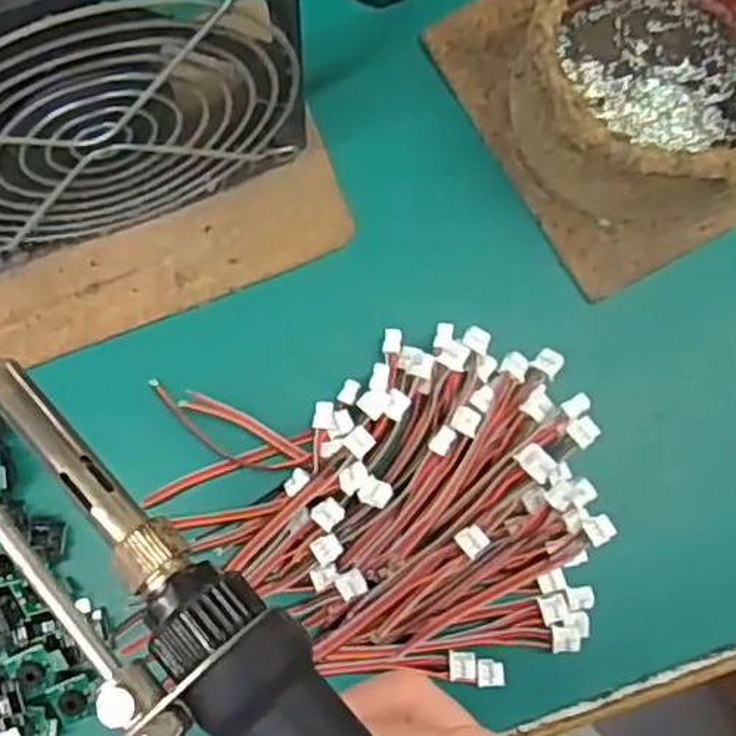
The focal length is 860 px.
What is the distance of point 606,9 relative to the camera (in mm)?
310

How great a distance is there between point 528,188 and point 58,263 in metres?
0.16

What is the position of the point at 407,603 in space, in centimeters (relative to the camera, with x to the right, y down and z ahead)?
(1.1, 7.2, 26.3)

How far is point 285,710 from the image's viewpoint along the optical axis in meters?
0.14

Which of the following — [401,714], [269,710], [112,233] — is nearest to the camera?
[269,710]

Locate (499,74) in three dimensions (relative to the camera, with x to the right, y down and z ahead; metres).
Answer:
(0.042, -0.098, 0.303)

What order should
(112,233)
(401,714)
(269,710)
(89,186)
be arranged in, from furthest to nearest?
(112,233), (89,186), (401,714), (269,710)

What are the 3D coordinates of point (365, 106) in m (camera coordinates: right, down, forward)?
(-0.003, -0.091, 0.311)

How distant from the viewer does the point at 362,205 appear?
1.034 ft

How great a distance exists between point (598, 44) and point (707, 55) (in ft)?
0.11

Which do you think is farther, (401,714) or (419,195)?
(419,195)

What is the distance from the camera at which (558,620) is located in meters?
0.27

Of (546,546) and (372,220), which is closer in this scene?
(546,546)

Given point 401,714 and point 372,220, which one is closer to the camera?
point 401,714

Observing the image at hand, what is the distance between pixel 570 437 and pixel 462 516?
0.04 meters

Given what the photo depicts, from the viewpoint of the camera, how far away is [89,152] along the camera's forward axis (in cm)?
23.4

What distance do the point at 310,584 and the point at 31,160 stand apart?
5.88 inches

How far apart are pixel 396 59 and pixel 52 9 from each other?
0.509ft

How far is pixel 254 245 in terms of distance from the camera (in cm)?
29.1

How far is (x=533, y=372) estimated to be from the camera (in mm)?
280

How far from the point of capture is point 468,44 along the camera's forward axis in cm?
30.7

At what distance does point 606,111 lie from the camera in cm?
30.1

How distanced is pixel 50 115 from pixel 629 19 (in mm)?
198
